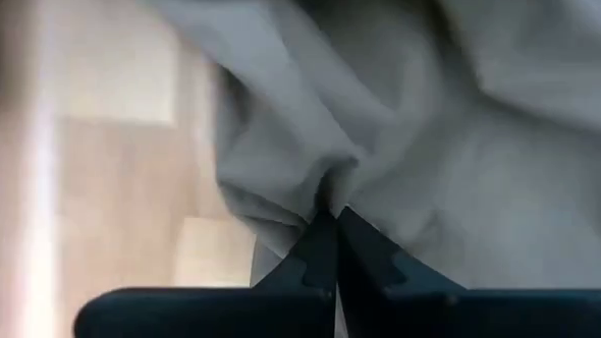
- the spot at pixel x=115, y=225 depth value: 13.2 cm.
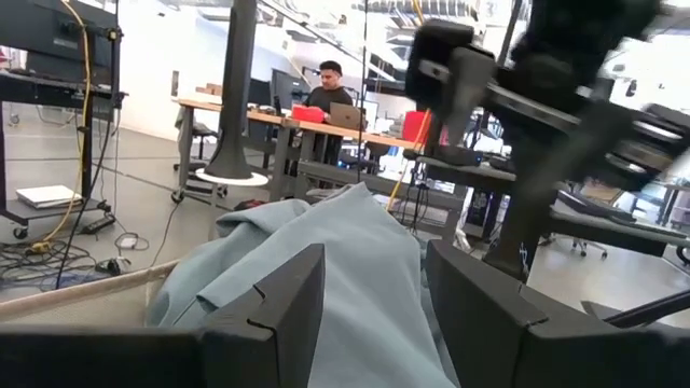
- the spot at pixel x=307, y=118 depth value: 284.6 cm.
